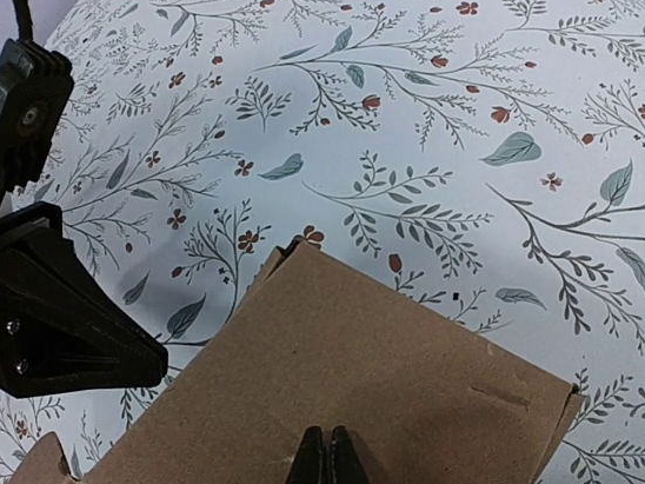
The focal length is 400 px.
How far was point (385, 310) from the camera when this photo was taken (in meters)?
0.118

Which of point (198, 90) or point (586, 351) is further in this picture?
point (198, 90)

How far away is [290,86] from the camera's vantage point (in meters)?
0.258

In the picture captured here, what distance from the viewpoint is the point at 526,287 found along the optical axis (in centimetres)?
17.0

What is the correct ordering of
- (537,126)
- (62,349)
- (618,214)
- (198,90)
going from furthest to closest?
(198,90) → (537,126) → (618,214) → (62,349)

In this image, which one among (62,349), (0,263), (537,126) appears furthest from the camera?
(537,126)

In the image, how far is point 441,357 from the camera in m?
0.109

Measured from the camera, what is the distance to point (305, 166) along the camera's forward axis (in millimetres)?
230

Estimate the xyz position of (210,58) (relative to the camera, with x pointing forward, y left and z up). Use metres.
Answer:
(0.299, 0.093, 0.151)

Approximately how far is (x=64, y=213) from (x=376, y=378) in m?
0.303

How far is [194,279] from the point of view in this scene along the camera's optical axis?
8.90 inches

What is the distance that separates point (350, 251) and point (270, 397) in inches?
4.38

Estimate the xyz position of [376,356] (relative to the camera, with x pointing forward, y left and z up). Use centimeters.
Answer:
(11.0, -1.5, -3.2)

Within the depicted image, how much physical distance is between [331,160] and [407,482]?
0.574ft

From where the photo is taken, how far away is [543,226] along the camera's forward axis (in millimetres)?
177

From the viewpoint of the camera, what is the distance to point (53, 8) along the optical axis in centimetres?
50.3

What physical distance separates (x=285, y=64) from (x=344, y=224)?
0.448ft

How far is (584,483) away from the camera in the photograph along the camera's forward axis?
0.130 meters

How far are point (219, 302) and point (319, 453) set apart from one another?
0.149 meters

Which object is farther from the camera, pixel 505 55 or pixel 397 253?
pixel 505 55

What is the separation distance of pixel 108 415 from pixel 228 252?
131 millimetres

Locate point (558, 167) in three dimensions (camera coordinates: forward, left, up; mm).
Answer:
(184, -124, 39)

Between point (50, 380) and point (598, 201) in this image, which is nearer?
point (50, 380)
